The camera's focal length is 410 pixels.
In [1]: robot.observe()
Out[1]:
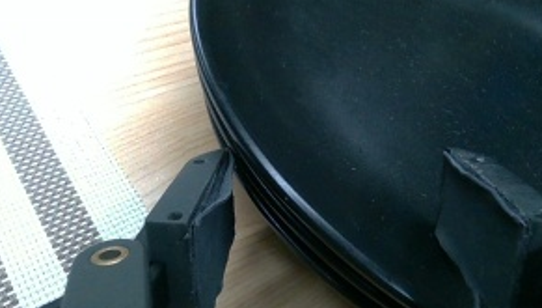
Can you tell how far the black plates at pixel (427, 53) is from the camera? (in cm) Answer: 17.8 cm
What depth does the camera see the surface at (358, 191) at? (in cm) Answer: 10.9 cm
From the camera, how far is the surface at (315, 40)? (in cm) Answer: 15.9 cm
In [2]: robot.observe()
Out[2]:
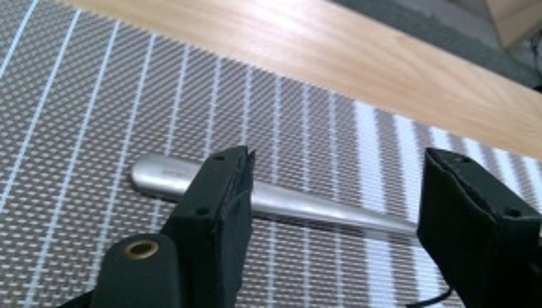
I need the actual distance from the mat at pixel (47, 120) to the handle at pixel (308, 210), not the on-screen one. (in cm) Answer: 8.8 cm
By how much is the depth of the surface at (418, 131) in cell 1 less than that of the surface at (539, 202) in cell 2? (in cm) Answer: 6.0 cm
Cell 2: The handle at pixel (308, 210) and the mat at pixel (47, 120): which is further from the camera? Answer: the handle
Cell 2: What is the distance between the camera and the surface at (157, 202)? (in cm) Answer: 12.6 cm
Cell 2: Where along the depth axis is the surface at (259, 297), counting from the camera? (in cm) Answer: 12.5 cm
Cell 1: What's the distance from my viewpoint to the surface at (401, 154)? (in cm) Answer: 13.3 cm
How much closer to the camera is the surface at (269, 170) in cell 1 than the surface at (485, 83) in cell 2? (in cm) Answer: 16.0 cm
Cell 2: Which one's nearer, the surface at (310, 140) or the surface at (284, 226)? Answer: the surface at (284, 226)
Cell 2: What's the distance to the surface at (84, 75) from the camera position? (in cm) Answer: 13.6 cm
